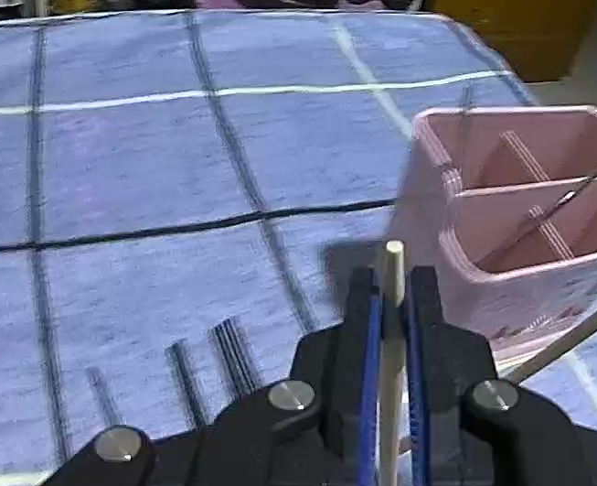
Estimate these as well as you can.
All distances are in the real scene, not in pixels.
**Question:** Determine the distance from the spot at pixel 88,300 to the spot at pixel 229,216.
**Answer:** 0.120 m

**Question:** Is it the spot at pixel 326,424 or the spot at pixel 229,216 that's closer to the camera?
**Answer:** the spot at pixel 326,424

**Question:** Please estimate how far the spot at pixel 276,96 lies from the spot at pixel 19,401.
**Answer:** 0.347 m

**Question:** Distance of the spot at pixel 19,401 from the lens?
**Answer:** 0.291 m

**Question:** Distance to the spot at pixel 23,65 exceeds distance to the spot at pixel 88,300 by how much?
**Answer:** 0.133 m

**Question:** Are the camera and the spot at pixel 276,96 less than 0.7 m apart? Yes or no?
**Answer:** yes

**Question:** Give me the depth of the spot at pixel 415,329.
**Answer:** 0.101 m

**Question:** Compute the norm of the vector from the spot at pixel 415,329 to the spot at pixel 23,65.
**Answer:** 0.504 m

